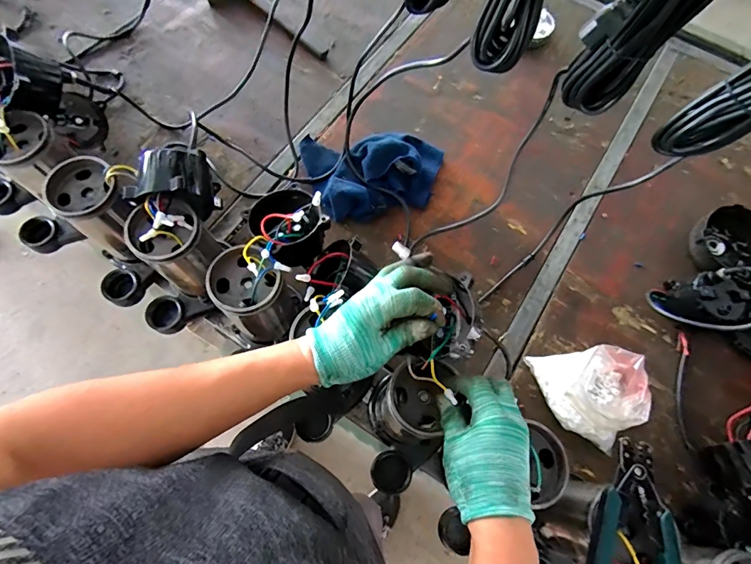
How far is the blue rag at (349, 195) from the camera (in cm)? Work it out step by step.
Edge pixels: (300, 160), (444, 153)
Real span ≈ 26.4 cm
Apparent span = √((444 − 300)² + (160 − 153)²) = 144 px
Focal length ≈ 410 px
Distance = focal length × real span / apparent span = 410 × 26.4 / 144 = 75.2 cm
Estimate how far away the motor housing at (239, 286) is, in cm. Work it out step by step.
Edge pixels: (215, 257), (288, 330)
Real span ≈ 14.2 cm
Apparent span = √((288 − 215)² + (330 − 257)²) = 103 px
Distance = focal length × real span / apparent span = 410 × 14.2 / 103 = 56.5 cm
